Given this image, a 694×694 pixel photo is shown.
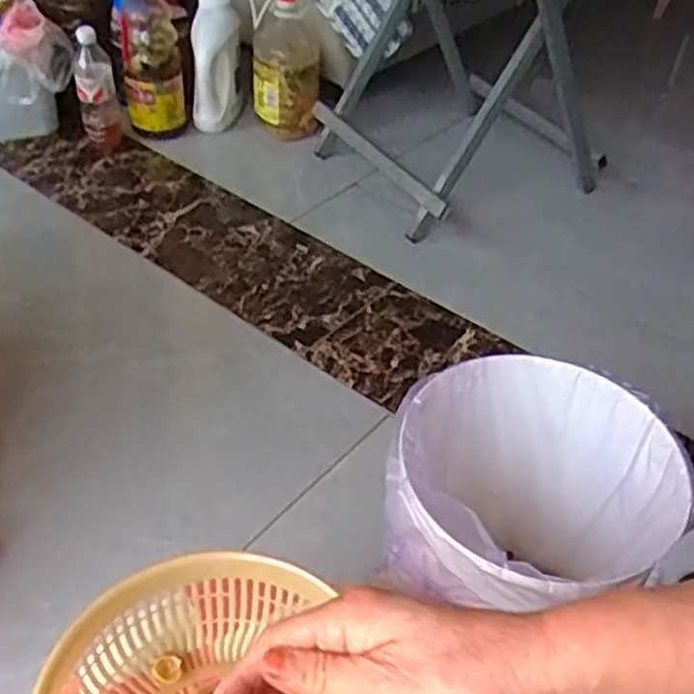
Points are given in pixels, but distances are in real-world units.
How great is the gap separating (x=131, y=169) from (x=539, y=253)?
771 millimetres

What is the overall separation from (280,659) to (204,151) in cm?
130.0

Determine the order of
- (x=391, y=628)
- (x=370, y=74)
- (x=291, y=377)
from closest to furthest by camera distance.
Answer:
1. (x=391, y=628)
2. (x=291, y=377)
3. (x=370, y=74)

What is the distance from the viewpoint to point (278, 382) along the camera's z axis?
1.069 m

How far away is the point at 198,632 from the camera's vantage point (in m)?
0.538

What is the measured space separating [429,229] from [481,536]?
0.790 metres

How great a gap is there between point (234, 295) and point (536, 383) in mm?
601

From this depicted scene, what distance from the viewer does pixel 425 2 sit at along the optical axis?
1.499 metres

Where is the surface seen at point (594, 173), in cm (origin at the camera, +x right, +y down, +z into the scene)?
(47.2, -33.0, 146.7)

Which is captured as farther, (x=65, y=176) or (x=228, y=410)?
(x=65, y=176)

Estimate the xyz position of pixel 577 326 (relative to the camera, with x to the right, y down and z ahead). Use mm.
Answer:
(373, -33, 1232)

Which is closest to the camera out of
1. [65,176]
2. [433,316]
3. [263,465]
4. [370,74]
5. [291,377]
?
[263,465]

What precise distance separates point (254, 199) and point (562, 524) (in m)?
0.890

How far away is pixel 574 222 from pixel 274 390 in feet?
2.323

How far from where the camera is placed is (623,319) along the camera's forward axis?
1223 millimetres

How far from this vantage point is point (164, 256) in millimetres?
1259

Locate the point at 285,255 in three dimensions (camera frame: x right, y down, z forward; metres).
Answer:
(-0.102, -0.152, 1.278)

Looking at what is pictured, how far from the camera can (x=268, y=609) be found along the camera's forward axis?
0.537m

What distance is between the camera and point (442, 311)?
47.28 inches

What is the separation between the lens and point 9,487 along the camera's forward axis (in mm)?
918

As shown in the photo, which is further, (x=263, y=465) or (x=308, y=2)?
(x=308, y=2)

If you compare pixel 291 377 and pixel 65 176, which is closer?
pixel 291 377

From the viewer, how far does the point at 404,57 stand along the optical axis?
60.81 inches
